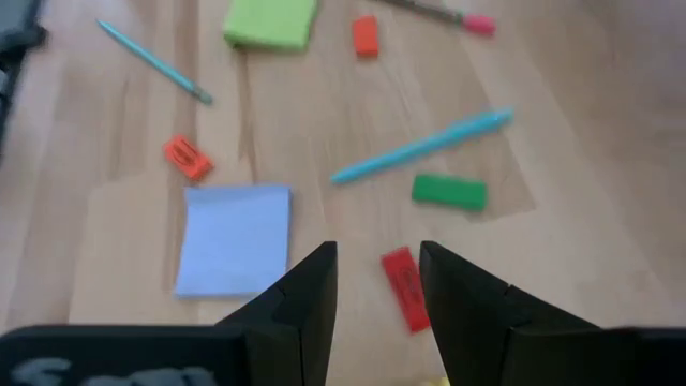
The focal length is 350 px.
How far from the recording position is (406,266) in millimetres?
221

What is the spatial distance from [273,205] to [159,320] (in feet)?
0.353

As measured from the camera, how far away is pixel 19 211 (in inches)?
11.02

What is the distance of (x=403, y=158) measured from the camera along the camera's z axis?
254 millimetres

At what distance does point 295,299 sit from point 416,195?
0.185 m

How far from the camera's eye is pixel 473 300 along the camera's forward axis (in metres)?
0.070

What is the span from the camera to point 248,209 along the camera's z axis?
0.814 ft

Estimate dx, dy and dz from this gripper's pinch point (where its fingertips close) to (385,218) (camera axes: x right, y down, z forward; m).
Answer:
(0.018, -0.002, 0.131)

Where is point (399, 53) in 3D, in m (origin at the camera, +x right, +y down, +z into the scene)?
(0.048, -0.122, 0.298)

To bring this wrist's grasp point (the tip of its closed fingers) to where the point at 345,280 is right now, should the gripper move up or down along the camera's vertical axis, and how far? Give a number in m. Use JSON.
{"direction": "down", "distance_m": 0.038}

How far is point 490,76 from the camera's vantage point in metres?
0.276

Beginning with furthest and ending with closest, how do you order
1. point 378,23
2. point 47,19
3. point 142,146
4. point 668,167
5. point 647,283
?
1. point 47,19
2. point 378,23
3. point 142,146
4. point 668,167
5. point 647,283

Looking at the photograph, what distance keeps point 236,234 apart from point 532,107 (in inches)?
9.35

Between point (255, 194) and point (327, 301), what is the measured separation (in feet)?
0.601

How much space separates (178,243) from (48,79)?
24.4 centimetres

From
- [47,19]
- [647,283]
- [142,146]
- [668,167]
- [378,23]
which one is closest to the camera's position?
[647,283]

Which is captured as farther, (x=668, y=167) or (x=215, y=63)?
(x=215, y=63)

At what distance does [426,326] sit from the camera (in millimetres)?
207

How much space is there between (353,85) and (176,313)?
0.217 m

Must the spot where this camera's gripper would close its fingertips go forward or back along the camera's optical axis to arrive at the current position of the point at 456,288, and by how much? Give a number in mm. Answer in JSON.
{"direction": "back", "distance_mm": 31}

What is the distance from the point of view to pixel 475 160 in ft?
0.818

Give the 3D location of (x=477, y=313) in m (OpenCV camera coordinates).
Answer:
(0.027, 0.024, 0.069)

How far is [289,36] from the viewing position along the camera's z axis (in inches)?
12.22

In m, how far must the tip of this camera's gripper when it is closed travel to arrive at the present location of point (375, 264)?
0.122

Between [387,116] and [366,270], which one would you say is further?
[387,116]

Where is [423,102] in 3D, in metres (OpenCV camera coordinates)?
(0.064, -0.073, 0.274)

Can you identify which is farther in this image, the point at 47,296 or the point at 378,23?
the point at 378,23
